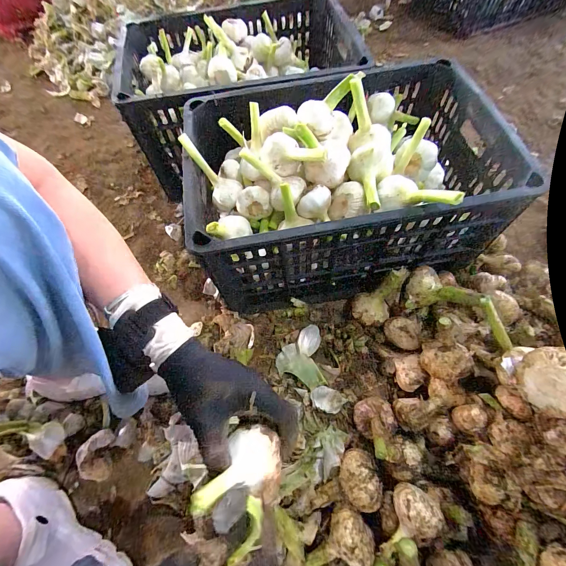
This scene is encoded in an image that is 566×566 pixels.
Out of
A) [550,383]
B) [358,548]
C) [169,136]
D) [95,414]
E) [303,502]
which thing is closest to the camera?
[550,383]

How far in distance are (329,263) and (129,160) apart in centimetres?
63.4

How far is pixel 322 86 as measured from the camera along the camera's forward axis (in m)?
0.474

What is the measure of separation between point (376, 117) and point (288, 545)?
622 mm

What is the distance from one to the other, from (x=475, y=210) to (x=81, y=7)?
1325 mm

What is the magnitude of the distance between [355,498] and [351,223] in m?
0.337

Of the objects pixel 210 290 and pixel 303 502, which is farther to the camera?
pixel 210 290

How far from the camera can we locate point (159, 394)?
0.462 metres

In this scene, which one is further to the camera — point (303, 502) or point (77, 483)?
point (77, 483)

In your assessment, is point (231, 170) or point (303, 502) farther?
point (231, 170)

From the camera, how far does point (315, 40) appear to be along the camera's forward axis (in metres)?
0.635

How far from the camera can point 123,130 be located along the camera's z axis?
2.609 ft

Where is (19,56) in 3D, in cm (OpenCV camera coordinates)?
(-92.9, -79.9, 100.4)

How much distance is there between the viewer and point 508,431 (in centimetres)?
33.0

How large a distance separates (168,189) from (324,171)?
0.416 meters

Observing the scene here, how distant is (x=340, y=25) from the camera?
0.596 m

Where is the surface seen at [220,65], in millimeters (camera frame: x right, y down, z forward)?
(-114, -397, 520)

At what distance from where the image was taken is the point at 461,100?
0.447m

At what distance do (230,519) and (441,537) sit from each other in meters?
0.266

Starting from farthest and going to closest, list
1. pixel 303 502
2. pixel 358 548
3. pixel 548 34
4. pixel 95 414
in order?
pixel 548 34 → pixel 95 414 → pixel 303 502 → pixel 358 548

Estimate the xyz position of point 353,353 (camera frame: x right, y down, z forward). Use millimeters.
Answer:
(118, 119, 478)

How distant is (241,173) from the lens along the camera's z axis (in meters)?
0.439

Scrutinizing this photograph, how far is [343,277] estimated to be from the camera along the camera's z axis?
0.484 meters
